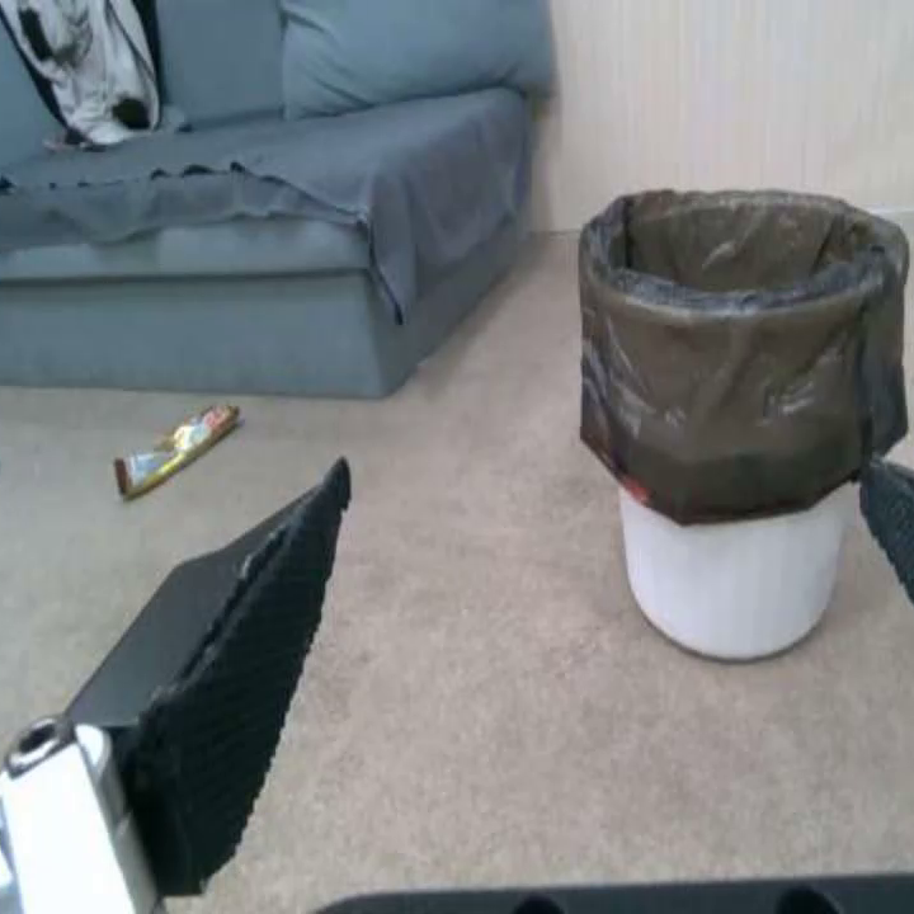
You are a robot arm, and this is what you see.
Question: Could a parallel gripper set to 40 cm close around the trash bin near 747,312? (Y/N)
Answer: Y.

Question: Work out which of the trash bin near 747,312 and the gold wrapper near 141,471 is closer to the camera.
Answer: The trash bin is nearer the lens.

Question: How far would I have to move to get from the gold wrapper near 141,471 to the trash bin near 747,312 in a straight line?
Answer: It's about 86.9 cm.

